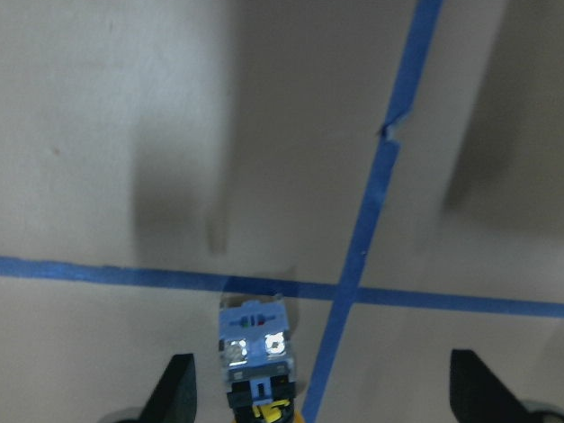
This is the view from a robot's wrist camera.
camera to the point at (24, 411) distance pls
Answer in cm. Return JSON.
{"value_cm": 21.6}
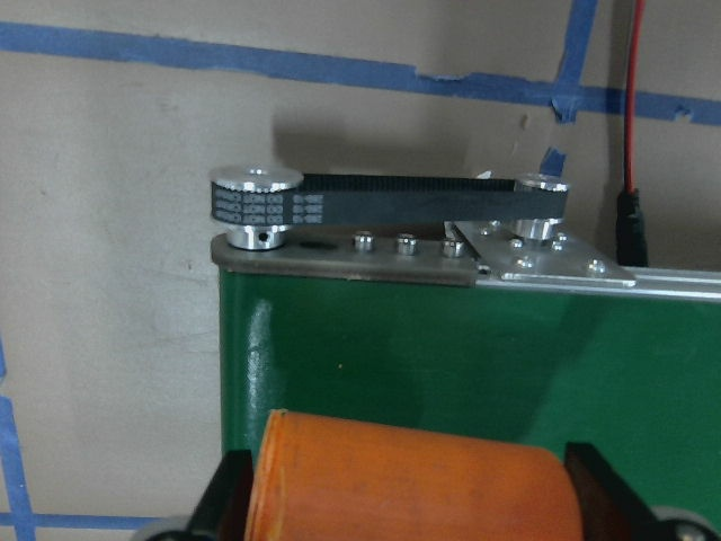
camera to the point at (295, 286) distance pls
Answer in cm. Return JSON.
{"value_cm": 15.8}
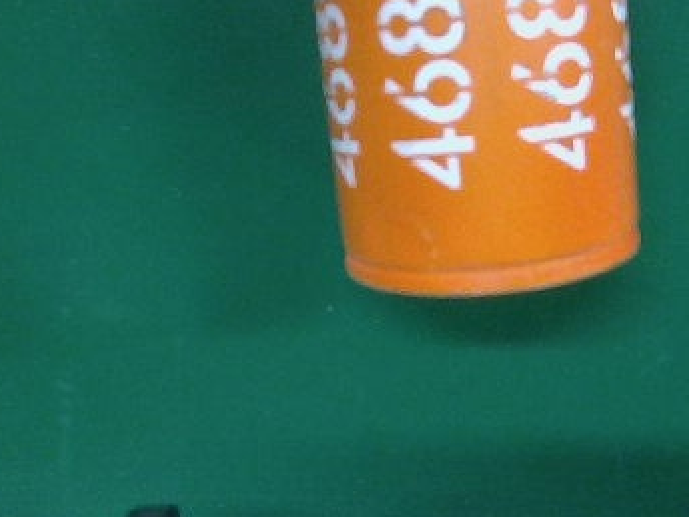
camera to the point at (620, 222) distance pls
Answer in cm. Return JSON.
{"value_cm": 13.8}
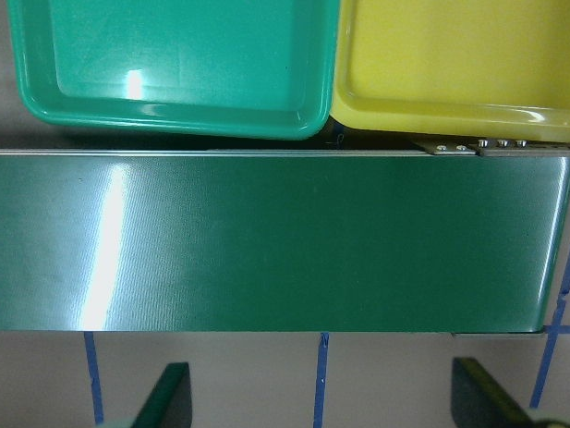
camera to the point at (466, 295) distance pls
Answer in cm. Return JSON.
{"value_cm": 34.9}
